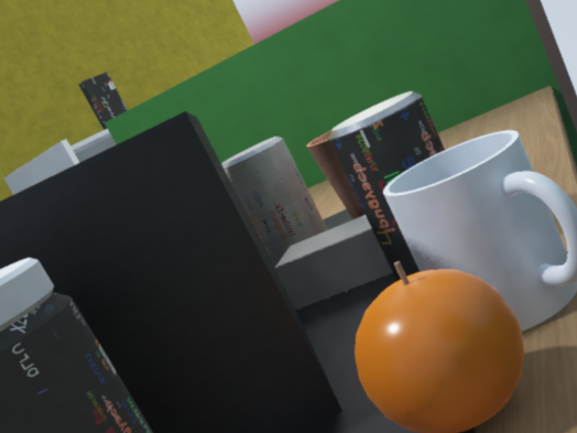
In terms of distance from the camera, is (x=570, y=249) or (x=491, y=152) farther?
(x=491, y=152)

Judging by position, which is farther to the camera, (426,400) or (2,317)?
(426,400)

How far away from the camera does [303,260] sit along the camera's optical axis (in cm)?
54.2

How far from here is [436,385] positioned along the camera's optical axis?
0.853ft

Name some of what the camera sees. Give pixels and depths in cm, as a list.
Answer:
- can (274,196): 64.4 cm
- box (331,263): 53.7 cm
- mug (493,224): 33.4 cm

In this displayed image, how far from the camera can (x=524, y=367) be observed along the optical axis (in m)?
0.32

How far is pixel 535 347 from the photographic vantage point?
32.7 centimetres

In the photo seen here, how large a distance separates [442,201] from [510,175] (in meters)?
0.03

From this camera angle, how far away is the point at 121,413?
0.26 metres

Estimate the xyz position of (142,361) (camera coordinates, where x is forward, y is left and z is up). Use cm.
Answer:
(34.4, 7.0, -7.1)

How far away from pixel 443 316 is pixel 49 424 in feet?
0.47

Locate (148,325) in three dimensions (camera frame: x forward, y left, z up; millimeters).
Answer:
(342, 67, -53)

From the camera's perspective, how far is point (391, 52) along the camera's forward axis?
103.8 centimetres

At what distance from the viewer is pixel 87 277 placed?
33.6cm

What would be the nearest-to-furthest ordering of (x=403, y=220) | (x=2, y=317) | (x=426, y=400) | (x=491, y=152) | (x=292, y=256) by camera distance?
(x=2, y=317)
(x=426, y=400)
(x=403, y=220)
(x=491, y=152)
(x=292, y=256)

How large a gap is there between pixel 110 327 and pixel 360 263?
23.7 cm

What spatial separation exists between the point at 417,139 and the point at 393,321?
184mm

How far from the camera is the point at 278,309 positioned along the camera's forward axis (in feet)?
1.14
